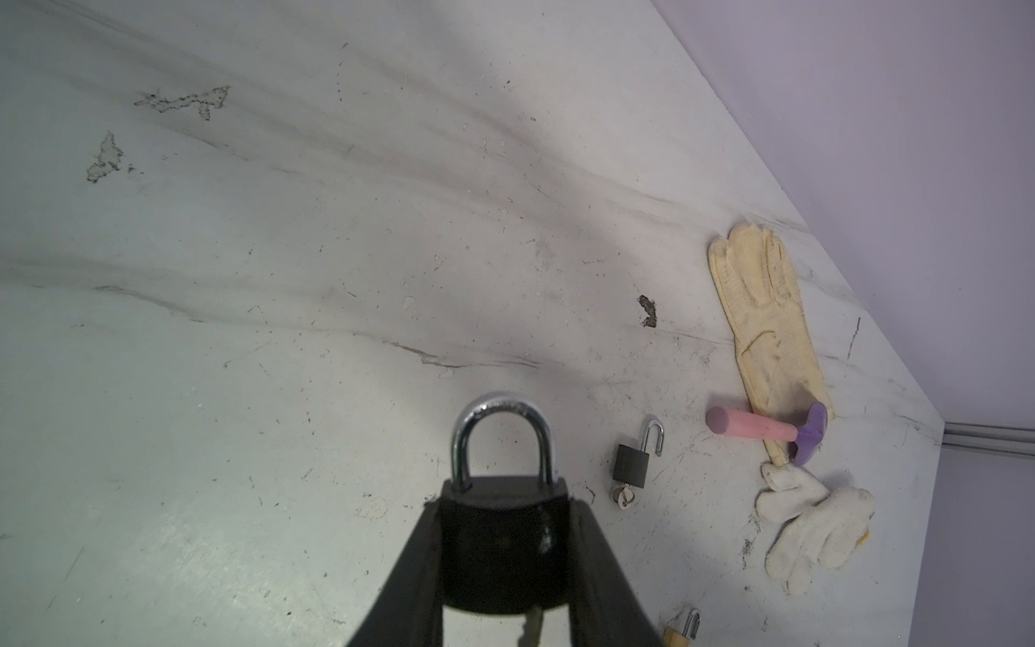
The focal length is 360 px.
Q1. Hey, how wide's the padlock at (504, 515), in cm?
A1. Approximately 3.1cm.

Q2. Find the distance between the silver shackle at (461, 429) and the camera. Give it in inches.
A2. Close to 3.6in.

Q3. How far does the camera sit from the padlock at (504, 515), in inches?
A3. 3.2in from the camera.

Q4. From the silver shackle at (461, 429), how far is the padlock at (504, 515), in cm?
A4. I get 2.1cm.

